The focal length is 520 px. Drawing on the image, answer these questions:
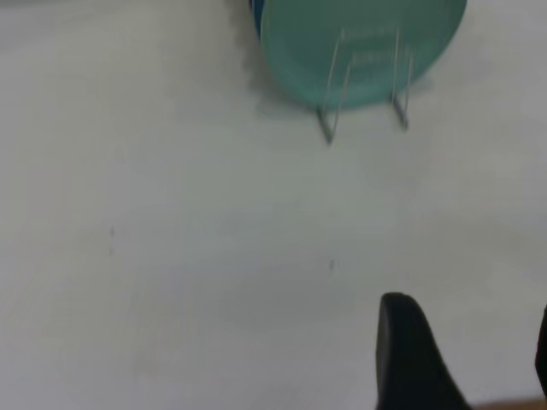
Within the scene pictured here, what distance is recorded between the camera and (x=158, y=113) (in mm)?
528

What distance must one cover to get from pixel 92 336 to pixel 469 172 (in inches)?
13.43

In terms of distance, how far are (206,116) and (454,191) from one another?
0.246 metres

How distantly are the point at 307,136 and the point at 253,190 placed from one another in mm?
80

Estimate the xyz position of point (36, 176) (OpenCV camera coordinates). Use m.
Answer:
(-0.228, -0.033, 0.495)

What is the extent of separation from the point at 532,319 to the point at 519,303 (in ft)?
0.046

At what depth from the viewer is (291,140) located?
19.66 inches

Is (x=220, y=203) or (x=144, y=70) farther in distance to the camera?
(x=144, y=70)

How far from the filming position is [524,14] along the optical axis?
1.919ft

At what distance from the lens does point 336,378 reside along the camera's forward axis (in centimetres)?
36.7

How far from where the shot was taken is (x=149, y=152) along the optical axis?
1.647ft

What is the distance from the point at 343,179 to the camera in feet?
1.539

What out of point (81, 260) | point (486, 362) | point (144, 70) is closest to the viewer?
point (486, 362)

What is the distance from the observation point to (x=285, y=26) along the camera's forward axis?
1.357 feet

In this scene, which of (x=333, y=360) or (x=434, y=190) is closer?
(x=333, y=360)

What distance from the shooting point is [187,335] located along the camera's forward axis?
395 mm

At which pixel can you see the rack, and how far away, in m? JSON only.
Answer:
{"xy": [325, 126], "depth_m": 0.504}

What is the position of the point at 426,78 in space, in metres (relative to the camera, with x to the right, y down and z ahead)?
(0.149, -0.136, 0.536)
